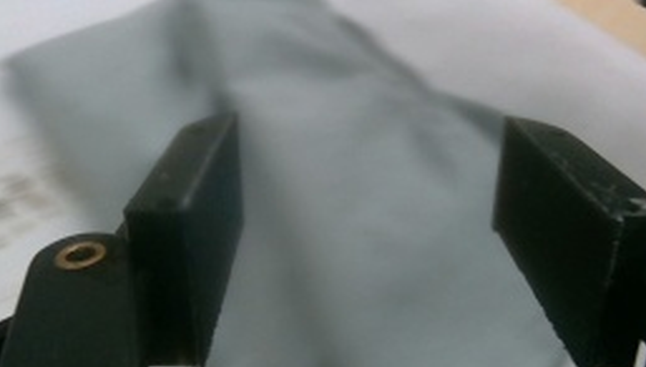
Measured from the camera, the cloth @ x=375, y=89 is 11.0 inches away.
Along the camera's viewing axis, point x=529, y=317 is 8.9 inches out.
From where the picture was taken, point x=134, y=126 is about 9.5 inches away.
